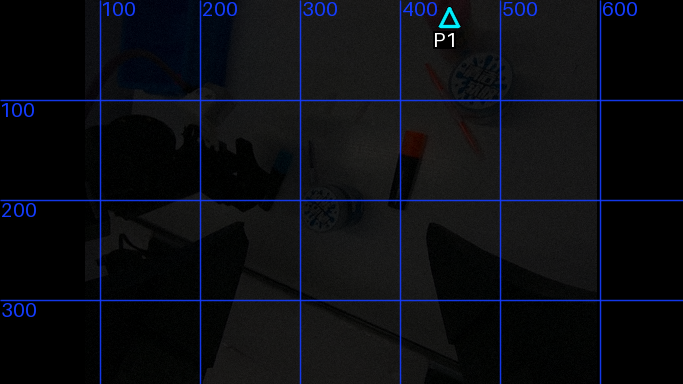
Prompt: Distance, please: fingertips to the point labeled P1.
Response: 0.242 m

